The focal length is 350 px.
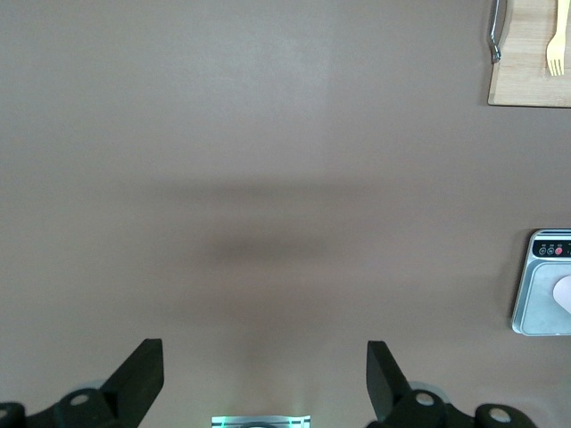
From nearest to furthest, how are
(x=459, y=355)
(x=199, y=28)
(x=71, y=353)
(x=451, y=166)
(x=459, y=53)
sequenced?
(x=199, y=28) < (x=459, y=53) < (x=451, y=166) < (x=71, y=353) < (x=459, y=355)

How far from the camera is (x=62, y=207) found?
1.762 ft

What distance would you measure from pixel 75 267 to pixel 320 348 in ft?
1.47

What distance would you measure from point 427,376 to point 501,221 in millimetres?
331

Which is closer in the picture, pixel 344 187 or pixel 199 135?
pixel 199 135

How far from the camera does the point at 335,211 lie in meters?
0.57

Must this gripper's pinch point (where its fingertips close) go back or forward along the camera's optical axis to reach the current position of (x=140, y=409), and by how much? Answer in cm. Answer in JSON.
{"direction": "back", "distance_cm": 3.6}

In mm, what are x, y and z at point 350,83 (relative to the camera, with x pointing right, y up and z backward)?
(92, 200, -512)

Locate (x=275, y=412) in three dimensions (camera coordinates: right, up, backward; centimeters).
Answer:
(-2.6, -38.3, -67.6)

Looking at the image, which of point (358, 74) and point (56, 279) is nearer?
point (358, 74)

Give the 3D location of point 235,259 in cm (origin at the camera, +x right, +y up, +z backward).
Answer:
(-8.8, -7.0, -58.0)

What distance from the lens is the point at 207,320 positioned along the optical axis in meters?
0.61

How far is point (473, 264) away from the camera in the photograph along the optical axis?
611 millimetres

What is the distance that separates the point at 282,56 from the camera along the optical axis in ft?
1.63

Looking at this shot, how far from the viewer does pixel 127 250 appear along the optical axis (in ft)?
1.85

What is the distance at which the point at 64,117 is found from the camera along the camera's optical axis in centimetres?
50.1

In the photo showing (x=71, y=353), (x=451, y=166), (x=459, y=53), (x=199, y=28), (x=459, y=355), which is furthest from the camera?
(x=459, y=355)

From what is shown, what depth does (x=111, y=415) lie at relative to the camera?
9.6cm

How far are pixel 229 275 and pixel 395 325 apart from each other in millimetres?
318

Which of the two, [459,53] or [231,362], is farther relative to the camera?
[231,362]

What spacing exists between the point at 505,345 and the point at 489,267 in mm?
177

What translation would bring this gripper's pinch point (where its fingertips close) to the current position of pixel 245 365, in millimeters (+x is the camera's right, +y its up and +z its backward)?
(-69, -212, -476)

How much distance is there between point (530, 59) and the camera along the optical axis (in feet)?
1.68

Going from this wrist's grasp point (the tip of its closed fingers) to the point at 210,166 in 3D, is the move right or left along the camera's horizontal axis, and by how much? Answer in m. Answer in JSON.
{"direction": "left", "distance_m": 0.110}

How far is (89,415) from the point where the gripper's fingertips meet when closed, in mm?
82

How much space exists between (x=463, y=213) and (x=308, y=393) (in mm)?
442

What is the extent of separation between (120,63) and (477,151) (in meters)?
0.56
